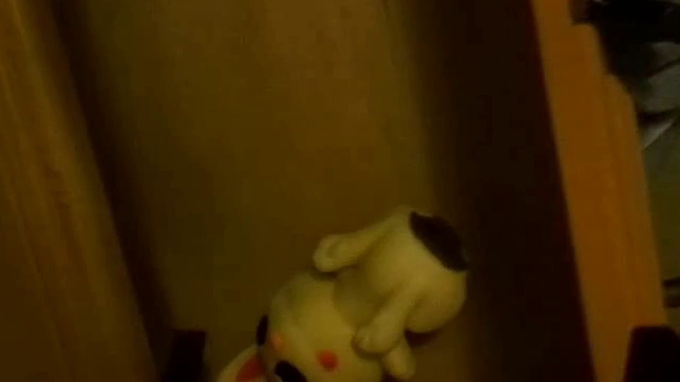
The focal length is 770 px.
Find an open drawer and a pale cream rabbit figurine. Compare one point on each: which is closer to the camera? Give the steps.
Open drawer: at (573, 139), depth: about 19.0 cm
Pale cream rabbit figurine: at (336, 329), depth: about 30.7 cm
Comparison: 19.0 < 30.7
Closer: open drawer
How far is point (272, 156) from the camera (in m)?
0.35
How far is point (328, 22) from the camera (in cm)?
32.6
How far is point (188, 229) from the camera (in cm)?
37.2
